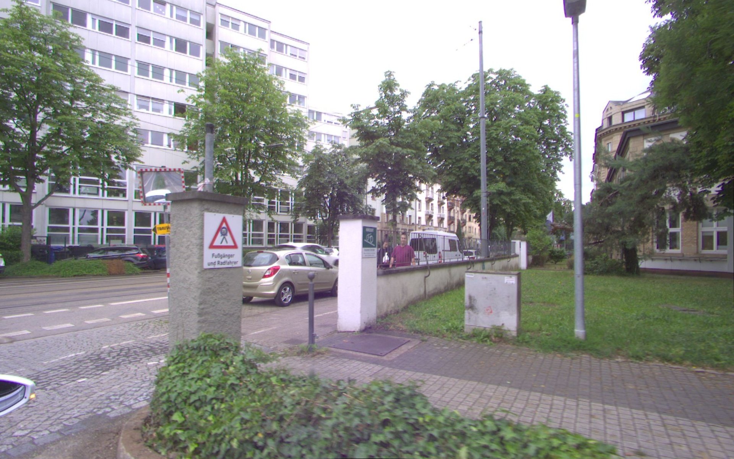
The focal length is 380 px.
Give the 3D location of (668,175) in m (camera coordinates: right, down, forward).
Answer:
(11.16, -2.16, 13.90)

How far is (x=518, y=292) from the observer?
18.1 ft

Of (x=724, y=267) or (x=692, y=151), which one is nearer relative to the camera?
(x=692, y=151)

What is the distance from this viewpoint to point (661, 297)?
9.99m

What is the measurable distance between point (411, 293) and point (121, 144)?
686 inches

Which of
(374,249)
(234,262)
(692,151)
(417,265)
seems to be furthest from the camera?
(692,151)

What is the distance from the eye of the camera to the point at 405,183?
1790cm

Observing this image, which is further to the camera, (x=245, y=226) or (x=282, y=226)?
(x=282, y=226)

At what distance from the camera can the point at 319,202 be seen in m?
37.7

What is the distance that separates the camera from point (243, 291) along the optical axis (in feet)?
13.0

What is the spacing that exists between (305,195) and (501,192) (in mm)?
19860

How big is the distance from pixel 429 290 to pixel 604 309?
3.69m

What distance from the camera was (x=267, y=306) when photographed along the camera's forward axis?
9.92 metres

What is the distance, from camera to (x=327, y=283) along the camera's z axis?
11.5m

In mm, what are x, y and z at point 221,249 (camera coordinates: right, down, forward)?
(-1457, 129, 3742)

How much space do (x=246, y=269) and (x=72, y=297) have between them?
990 centimetres

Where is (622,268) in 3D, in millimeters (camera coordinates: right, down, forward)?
(11686, 1411, 17165)

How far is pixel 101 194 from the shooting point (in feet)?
99.1

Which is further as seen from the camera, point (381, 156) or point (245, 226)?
point (381, 156)

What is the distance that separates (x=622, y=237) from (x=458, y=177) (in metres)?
18.6

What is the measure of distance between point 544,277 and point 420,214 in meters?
62.9

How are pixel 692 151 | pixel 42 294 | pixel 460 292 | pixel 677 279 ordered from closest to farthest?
1. pixel 460 292
2. pixel 42 294
3. pixel 692 151
4. pixel 677 279

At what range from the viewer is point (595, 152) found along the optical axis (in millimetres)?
59277
